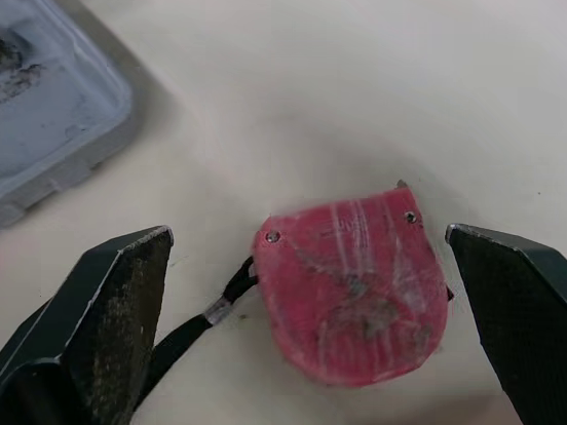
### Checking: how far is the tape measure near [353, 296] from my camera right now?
11.9 cm

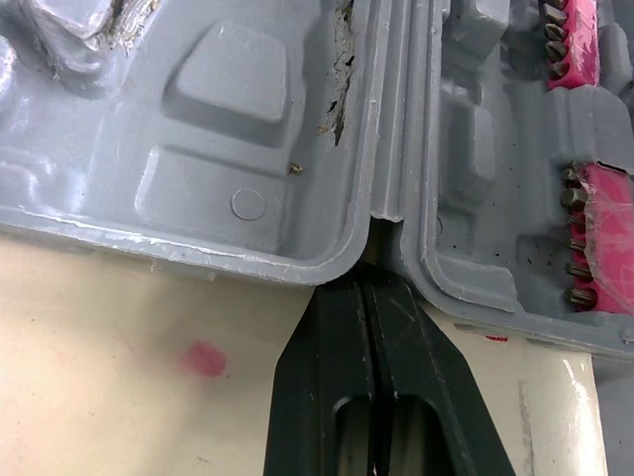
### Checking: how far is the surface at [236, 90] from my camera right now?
9.8 cm

